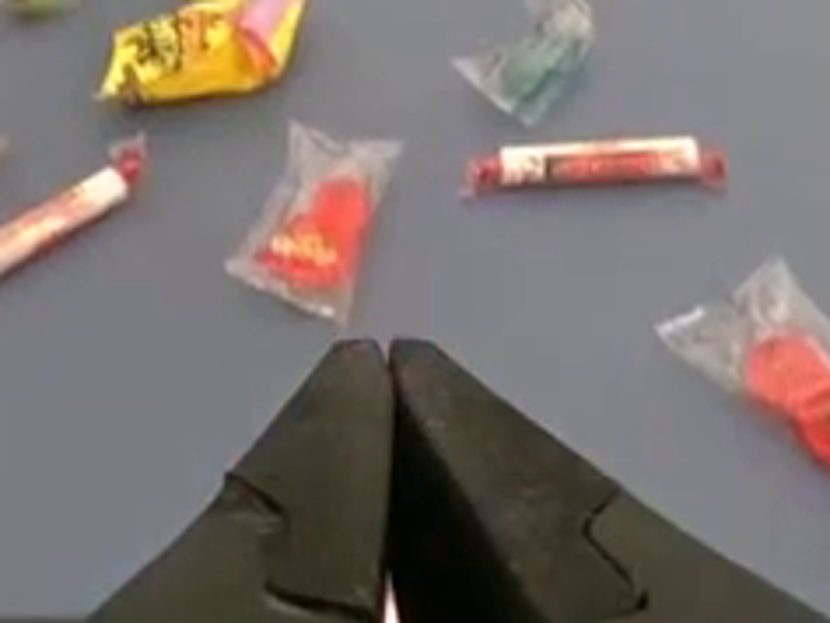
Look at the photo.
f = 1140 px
**Question:** Length of the yellow packet at (215, 47)? No need to be exact. Don't use digits.
**Answer:** Seven centimetres.

